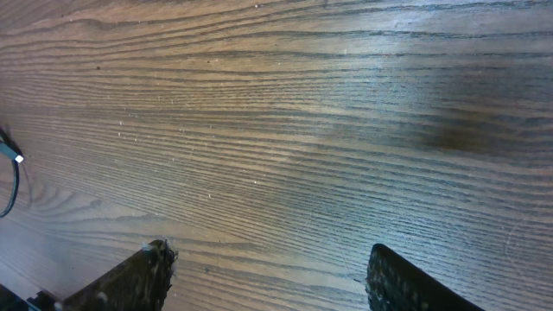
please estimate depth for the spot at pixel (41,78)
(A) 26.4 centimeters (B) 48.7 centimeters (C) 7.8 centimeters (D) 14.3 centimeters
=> (A) 26.4 centimeters
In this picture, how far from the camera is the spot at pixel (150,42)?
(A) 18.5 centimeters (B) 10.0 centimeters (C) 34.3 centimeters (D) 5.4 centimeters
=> (A) 18.5 centimeters
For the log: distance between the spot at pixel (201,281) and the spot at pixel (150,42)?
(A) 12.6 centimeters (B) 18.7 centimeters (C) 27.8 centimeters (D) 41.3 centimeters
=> (B) 18.7 centimeters
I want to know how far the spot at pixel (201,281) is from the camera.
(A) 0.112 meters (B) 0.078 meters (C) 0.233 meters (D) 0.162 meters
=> (C) 0.233 meters
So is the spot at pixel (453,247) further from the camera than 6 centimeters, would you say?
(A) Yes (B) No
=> (A) Yes
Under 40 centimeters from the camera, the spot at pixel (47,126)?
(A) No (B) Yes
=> (B) Yes
